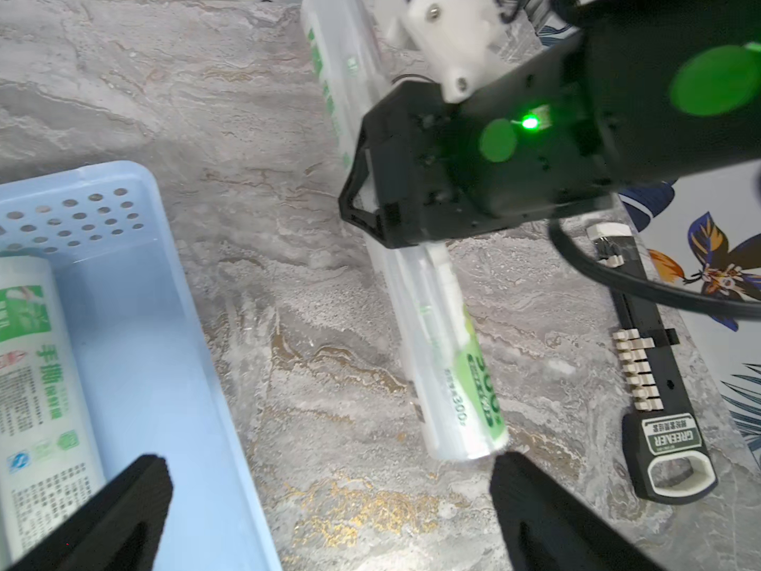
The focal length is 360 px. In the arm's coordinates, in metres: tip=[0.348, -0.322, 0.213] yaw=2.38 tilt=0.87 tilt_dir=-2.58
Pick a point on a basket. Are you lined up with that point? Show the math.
Basket: at (156, 362)
Going straight down, the gripper lands at: (261, 439)
Error right in the picture ≈ -0.083 m
Error up in the picture ≈ 0.052 m
Picture right, in the arm's axes = (cos(yaw), sin(yaw)) = (cos(2.38), sin(2.38)) = (-0.724, 0.690)
Picture up, in the arm's axes = (-sin(yaw), cos(yaw)) = (-0.690, -0.724)
Move = error right × picture right + error up × picture up = -0.083 × (-0.724, 0.690) + 0.052 × (-0.690, -0.724) = (0.024, -0.095) m
Goal = tip + move = (0.348, -0.322) + (0.024, -0.095) = (0.372, -0.417) m
Length of the move = √(0.024² + (-0.095)²) = 0.098 m
Lined up (within 0.02 m)? 0.098 ≥ 0.02, so no
